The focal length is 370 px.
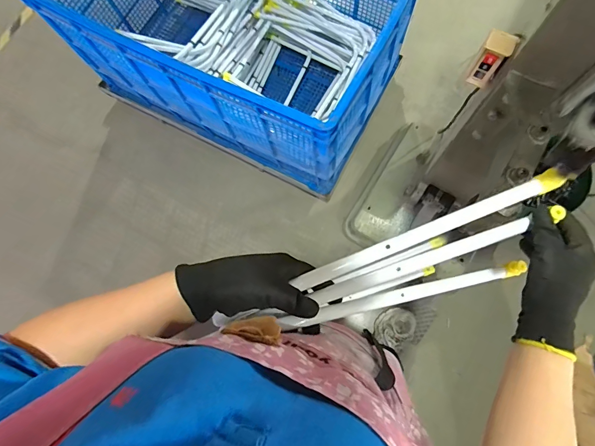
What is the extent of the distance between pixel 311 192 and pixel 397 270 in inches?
41.29

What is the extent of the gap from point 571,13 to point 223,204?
4.038ft

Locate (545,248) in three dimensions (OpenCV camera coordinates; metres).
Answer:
(0.270, 0.027, 0.384)

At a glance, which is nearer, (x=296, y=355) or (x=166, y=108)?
(x=296, y=355)

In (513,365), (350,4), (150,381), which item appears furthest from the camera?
(350,4)

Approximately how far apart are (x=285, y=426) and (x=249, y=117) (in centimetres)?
96.4

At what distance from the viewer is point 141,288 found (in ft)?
1.233

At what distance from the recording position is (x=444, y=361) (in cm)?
131.9

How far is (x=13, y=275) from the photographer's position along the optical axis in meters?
1.645

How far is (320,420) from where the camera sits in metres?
0.217

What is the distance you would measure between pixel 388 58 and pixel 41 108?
148.9 cm

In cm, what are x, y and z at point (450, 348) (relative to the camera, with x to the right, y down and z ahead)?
(55.2, 44.8, 131.7)

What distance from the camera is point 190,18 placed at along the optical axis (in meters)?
1.634

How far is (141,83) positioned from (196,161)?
0.351 metres

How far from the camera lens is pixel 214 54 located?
1.236 m

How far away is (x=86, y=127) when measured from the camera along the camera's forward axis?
161.5 cm

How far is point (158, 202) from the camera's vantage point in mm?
1516

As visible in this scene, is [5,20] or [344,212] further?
[5,20]

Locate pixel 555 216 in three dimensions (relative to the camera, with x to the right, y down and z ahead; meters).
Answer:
(0.295, -0.007, 0.402)

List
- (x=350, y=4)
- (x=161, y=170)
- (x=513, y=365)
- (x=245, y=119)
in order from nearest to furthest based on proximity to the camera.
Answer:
1. (x=513, y=365)
2. (x=245, y=119)
3. (x=350, y=4)
4. (x=161, y=170)

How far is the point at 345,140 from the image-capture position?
1146mm

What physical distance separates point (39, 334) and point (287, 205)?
114.7cm

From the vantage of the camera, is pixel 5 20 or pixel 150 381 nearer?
pixel 150 381
